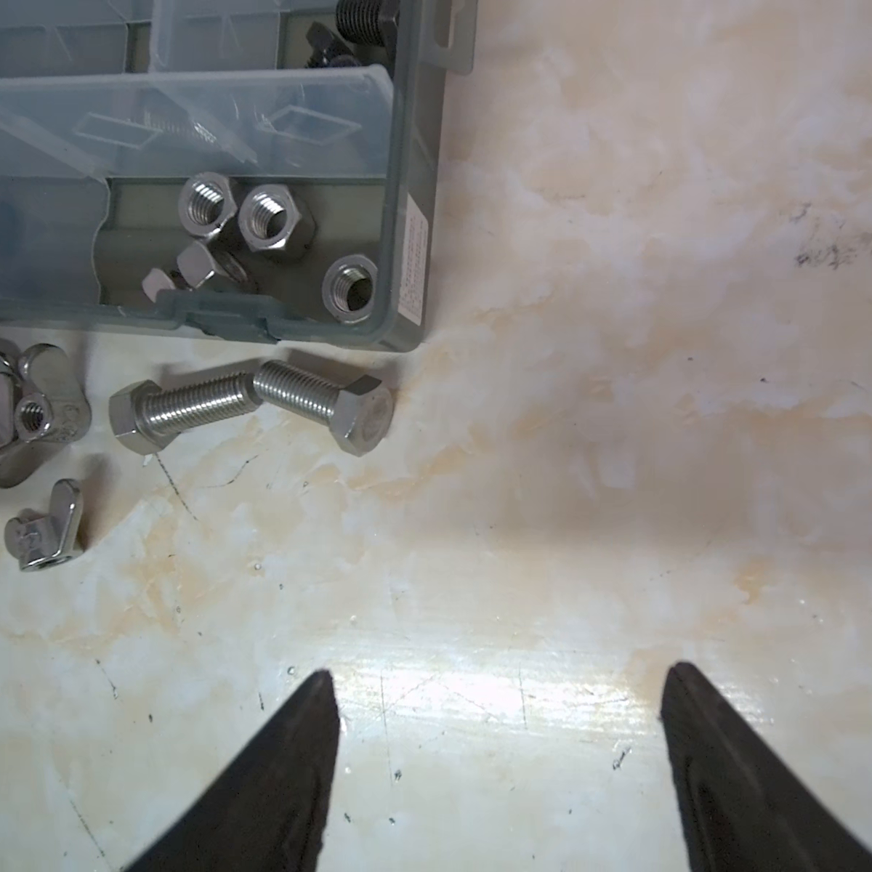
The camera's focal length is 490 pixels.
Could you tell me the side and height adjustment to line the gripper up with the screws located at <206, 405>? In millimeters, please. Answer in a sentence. For the TCP to aim directly at the screws located at <206, 405>, the required in-plane correction is 115 millimetres left and 11 millimetres up.
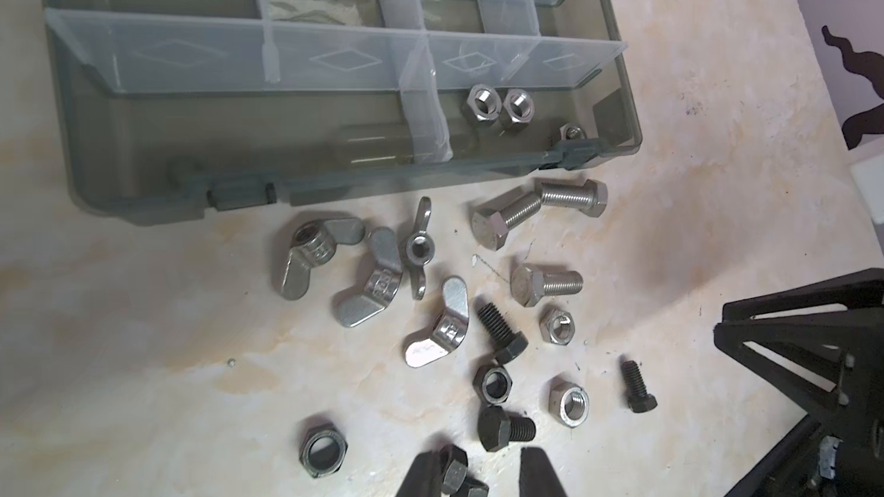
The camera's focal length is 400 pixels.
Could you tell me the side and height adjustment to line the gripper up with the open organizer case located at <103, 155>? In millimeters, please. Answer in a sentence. For the TCP to aim directly at the open organizer case, the required in-plane correction is 158 millimetres left and 46 millimetres up.
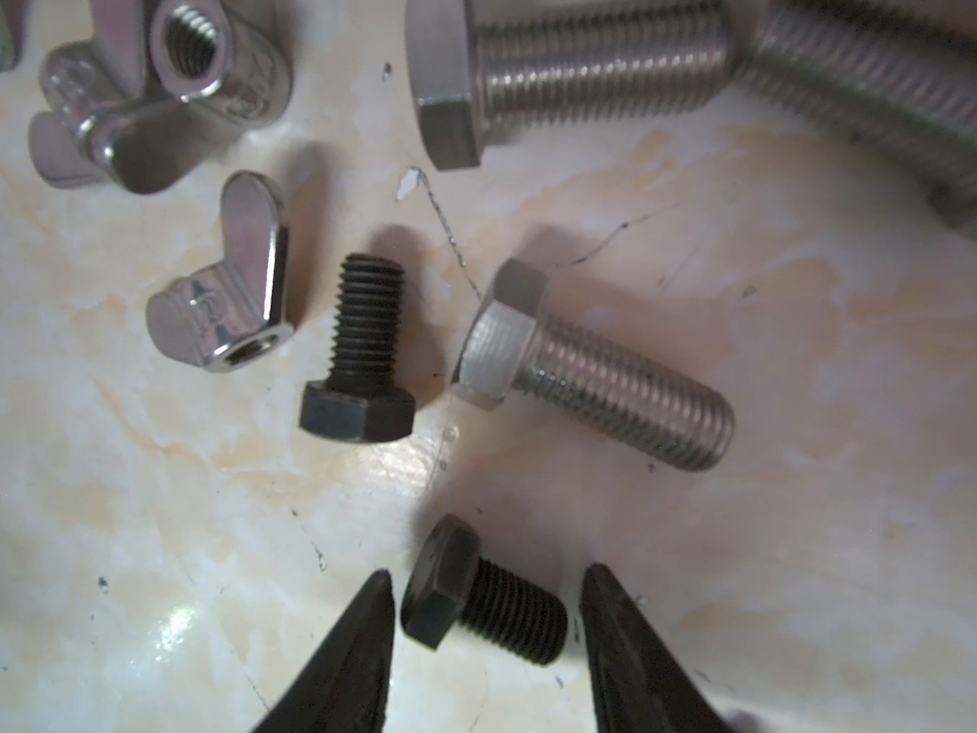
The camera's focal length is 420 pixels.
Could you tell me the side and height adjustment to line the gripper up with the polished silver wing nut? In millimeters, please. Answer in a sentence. For the TCP to aim directly at the polished silver wing nut, the required in-plane correction is 55 millimetres left and 59 millimetres up.
